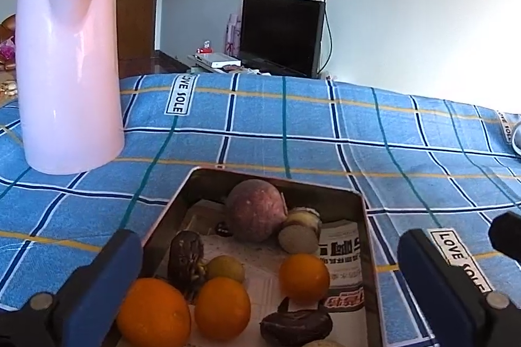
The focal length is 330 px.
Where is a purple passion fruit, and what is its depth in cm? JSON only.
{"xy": [256, 209], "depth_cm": 24.3}
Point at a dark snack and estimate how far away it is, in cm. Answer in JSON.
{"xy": [296, 327], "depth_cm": 15.9}
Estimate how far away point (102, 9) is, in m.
0.292
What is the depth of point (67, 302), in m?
0.064
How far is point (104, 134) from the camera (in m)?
0.344
